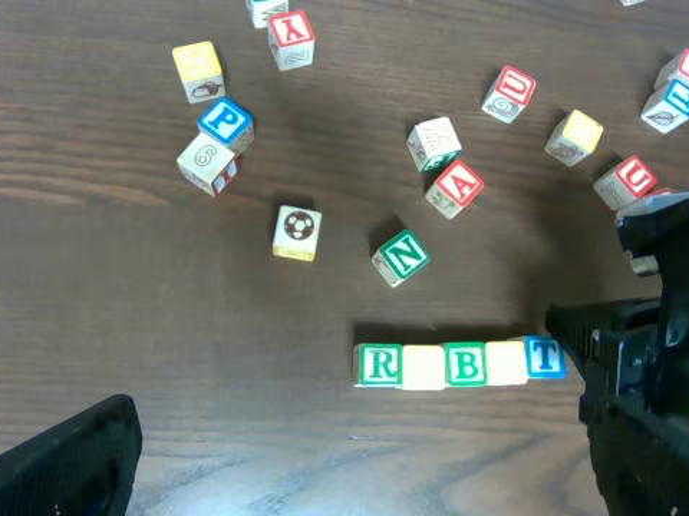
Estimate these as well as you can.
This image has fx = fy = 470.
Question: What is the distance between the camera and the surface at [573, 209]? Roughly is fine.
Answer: 40 cm

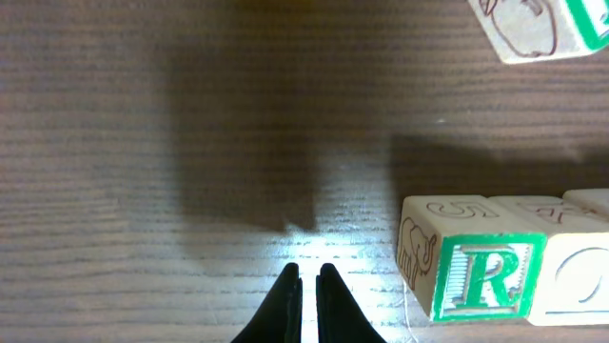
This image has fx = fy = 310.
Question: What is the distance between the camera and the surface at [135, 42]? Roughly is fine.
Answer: 9 cm

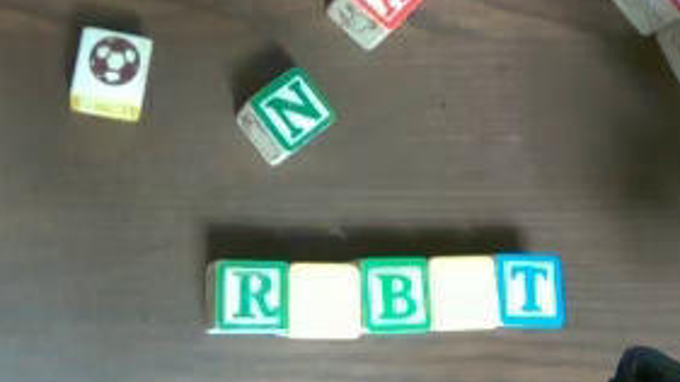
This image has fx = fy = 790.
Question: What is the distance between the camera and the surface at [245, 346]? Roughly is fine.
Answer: 35 cm

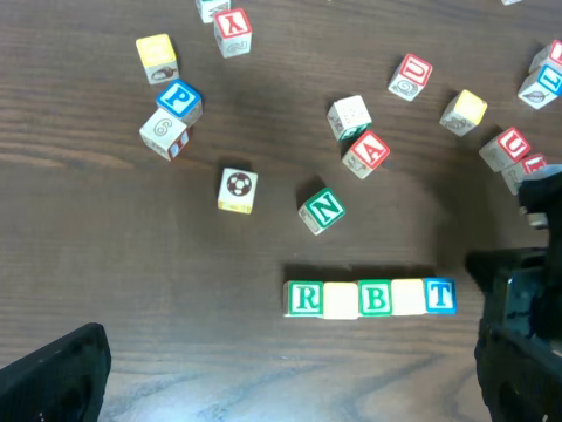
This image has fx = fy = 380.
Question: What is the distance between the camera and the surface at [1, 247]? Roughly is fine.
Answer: 32 cm

